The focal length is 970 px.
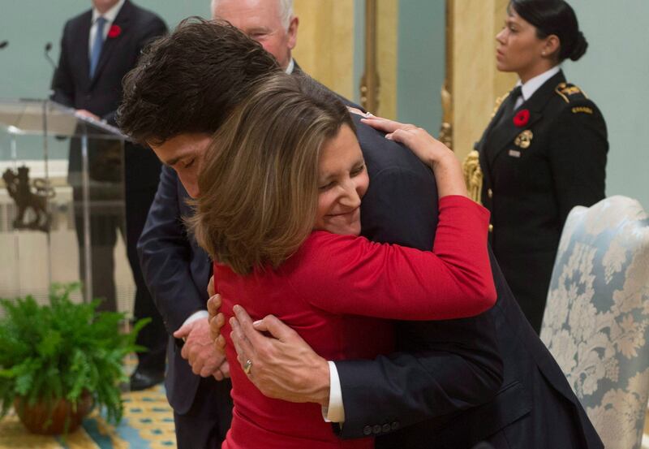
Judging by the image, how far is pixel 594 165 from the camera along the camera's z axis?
3.47m

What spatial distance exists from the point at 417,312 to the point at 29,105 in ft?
12.3

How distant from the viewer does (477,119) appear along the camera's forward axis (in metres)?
5.79

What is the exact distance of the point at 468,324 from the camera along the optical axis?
54.1 inches

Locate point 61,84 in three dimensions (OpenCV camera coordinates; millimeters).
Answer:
(-1494, -792, 5520)

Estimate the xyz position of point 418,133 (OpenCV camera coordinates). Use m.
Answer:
(0.14, -0.14, 1.46)

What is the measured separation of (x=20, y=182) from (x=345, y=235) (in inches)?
151

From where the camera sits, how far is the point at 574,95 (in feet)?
11.9

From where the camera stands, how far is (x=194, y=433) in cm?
212

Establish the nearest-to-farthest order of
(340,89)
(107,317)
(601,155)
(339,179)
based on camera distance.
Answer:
(339,179), (601,155), (107,317), (340,89)

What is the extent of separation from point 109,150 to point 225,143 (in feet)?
11.8

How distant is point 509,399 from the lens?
144 cm

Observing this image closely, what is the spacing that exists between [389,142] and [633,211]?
32.3 inches

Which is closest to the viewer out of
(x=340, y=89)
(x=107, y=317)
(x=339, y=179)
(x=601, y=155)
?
(x=339, y=179)

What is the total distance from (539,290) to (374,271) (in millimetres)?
2501

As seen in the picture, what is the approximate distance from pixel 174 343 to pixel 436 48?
4280 mm

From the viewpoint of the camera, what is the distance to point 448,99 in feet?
19.5

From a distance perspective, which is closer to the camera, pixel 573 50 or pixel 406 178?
pixel 406 178

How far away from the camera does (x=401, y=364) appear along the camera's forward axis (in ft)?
4.48

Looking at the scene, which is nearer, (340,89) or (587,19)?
(587,19)

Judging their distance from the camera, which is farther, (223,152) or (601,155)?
(601,155)

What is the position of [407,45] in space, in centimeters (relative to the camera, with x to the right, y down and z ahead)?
(57, -121, 662)

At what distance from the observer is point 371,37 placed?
6969 mm
